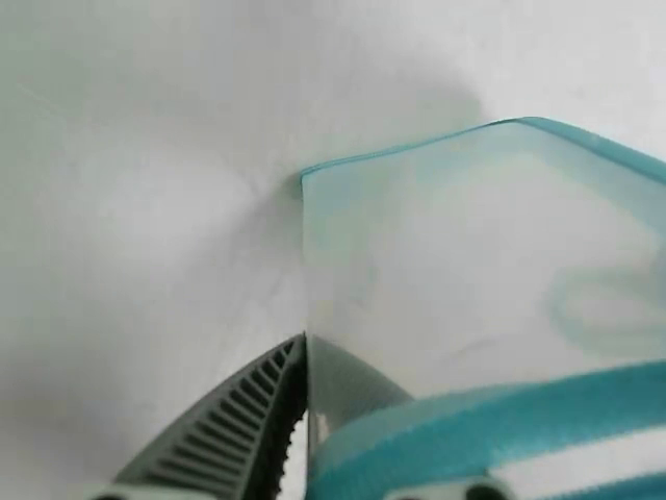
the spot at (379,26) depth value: 27 cm
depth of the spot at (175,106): 27 cm
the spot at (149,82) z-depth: 27 cm
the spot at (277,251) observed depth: 27 cm
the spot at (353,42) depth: 27 cm
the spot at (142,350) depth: 27 cm
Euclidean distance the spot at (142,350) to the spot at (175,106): 14 cm
